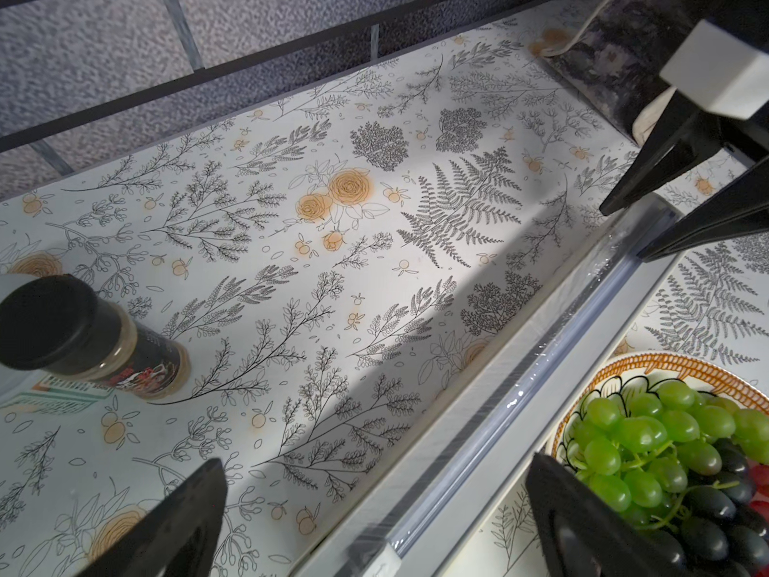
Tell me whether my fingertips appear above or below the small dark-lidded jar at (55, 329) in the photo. below
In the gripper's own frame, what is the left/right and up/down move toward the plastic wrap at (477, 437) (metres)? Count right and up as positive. 0.054, -0.056
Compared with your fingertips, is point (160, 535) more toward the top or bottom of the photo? bottom
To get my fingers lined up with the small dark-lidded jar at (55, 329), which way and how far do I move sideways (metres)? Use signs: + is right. -0.138
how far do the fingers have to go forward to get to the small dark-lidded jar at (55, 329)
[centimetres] 5.4
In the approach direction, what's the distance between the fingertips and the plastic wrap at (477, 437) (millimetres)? 57
